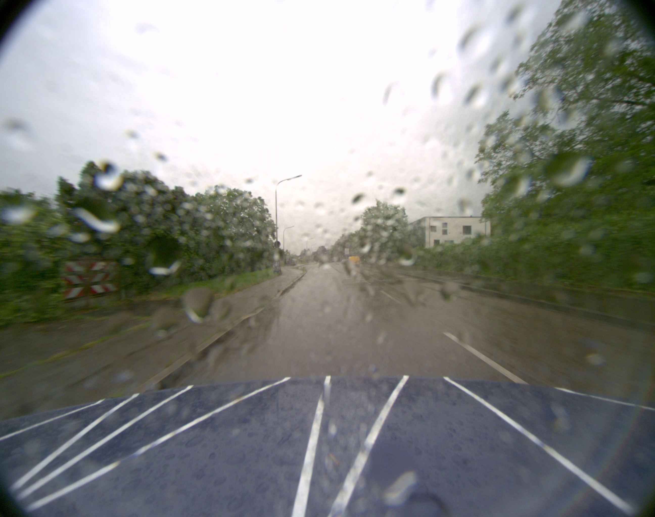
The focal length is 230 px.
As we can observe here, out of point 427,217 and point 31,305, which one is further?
point 427,217

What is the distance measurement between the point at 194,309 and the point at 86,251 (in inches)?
189

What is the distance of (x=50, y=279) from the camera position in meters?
5.36

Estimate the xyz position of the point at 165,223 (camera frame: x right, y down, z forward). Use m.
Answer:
(-6.71, -1.56, 9.45)

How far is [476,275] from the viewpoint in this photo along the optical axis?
15.5 meters

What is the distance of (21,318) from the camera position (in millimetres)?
4984

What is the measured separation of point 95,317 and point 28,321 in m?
1.67

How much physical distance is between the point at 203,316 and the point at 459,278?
1797 centimetres

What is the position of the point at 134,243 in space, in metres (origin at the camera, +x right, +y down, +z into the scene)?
(-7.07, -0.63, 8.38)

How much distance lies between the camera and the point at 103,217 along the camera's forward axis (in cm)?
808

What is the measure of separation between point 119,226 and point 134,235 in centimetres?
50

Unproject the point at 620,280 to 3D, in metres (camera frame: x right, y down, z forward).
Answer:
(9.08, 0.60, 7.17)

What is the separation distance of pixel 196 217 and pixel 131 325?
8.82m

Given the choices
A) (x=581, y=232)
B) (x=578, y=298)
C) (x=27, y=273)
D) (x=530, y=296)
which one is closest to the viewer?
(x=27, y=273)

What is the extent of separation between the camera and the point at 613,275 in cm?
734

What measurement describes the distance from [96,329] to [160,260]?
477cm

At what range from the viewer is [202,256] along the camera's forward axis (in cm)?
1349

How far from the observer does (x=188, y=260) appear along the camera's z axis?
11395 mm

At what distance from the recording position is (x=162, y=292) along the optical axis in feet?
32.7

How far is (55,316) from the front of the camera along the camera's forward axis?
546 centimetres

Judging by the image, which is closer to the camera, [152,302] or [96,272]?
[96,272]

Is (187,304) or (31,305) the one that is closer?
(31,305)

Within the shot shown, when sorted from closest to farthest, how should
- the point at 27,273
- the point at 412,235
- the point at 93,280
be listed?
the point at 27,273, the point at 93,280, the point at 412,235
